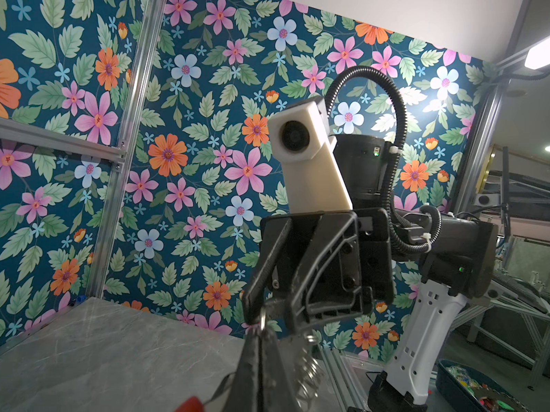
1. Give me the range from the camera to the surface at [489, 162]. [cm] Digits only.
77.3
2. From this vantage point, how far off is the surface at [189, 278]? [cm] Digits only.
71.4
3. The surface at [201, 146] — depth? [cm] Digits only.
69.2
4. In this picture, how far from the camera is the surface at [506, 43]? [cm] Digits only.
74.7
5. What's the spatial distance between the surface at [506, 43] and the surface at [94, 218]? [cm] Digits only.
131.3
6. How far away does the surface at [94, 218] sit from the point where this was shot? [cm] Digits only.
62.7
